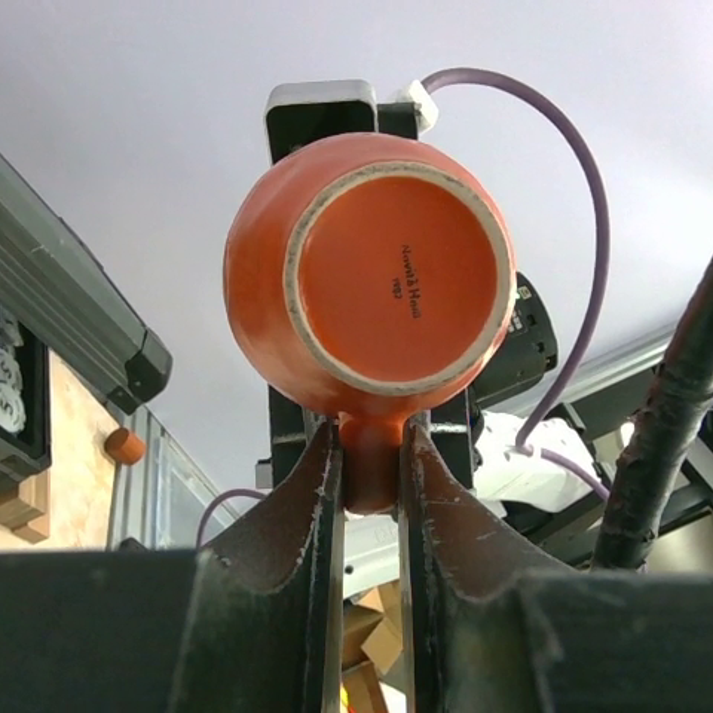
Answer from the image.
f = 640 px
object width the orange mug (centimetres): 5
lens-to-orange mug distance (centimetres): 11
